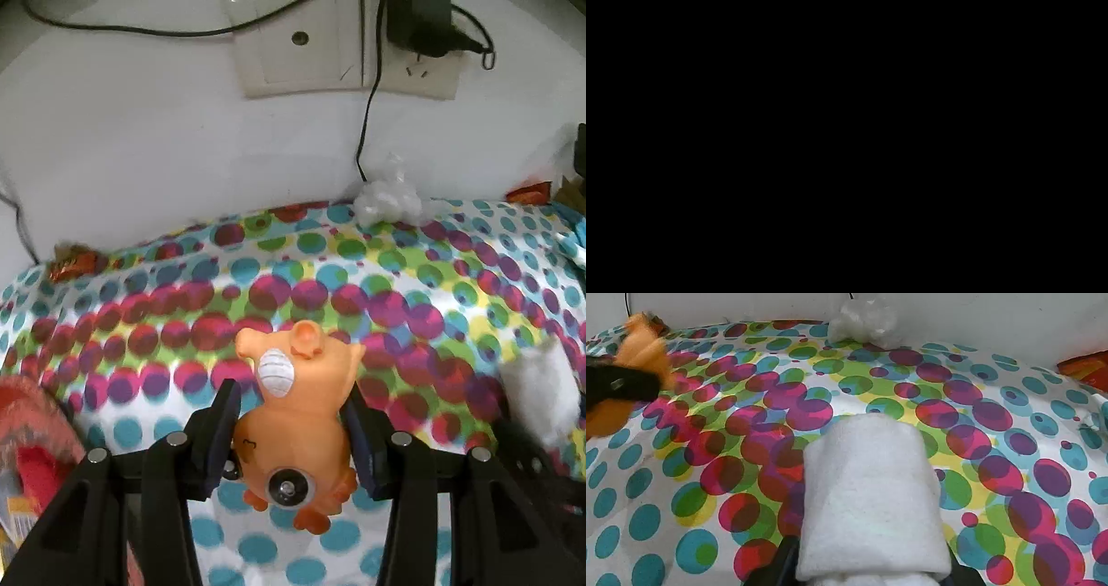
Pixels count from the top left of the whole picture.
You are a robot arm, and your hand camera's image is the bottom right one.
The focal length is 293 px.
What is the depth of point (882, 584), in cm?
7.7
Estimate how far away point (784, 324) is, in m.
0.265
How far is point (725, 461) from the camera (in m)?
0.158
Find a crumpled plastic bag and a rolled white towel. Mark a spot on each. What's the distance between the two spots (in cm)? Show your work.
Crumpled plastic bag: at (862, 322), depth: about 21.5 cm
Rolled white towel: at (870, 497), depth: about 8.8 cm
Gap across the image: about 12.7 cm
Depth gap = 21.5 - 8.8 = 12.7 cm
Total distance = sqrt(gap across the image^2 + depth gap^2) = sqrt(12.7^2 + 12.7^2) = 18.0 cm
